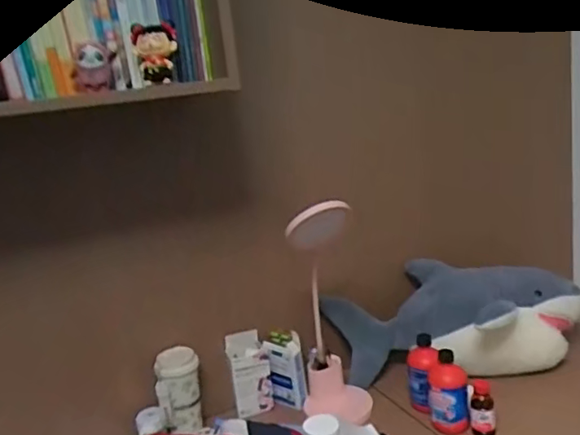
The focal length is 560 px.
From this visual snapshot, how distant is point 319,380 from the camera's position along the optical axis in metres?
1.192

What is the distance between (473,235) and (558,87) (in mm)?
571

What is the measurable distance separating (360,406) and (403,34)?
3.874ft

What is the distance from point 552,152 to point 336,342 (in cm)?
116.6

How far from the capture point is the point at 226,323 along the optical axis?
1.279 meters

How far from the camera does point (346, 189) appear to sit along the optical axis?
5.551ft

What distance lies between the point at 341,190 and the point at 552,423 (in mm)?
859

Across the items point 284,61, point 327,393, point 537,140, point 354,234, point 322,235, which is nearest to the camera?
point 322,235

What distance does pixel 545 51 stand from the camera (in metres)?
1.849

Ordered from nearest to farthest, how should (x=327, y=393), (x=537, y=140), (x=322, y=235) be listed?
(x=322, y=235)
(x=327, y=393)
(x=537, y=140)

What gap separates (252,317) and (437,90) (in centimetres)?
102.1

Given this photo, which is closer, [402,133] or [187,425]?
[187,425]

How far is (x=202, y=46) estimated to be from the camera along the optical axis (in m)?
0.934

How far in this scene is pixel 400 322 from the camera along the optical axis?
128.6 cm

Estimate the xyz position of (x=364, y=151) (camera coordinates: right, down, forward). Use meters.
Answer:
(0.234, -0.208, 1.740)

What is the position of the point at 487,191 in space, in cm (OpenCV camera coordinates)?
(67.7, -9.1, 190.4)

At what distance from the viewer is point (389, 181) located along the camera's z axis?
1779mm

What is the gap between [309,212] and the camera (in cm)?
100.6

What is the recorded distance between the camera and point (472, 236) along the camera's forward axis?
187.8 centimetres

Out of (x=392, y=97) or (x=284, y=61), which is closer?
(x=284, y=61)

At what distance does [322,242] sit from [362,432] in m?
0.339

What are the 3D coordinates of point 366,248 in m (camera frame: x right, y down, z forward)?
(0.238, 0.097, 1.719)

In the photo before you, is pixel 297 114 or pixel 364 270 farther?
pixel 364 270
